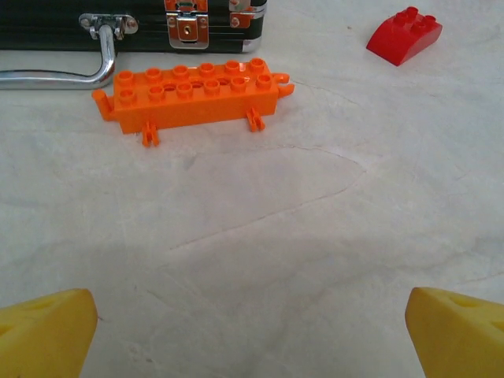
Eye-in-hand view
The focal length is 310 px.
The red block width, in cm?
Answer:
Roughly 3.7 cm.
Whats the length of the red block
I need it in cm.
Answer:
Roughly 5.6 cm.
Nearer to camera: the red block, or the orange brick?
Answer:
The orange brick.
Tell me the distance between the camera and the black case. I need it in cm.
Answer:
Roughly 19.9 cm.
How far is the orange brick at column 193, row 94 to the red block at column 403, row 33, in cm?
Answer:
Roughly 17.6 cm.
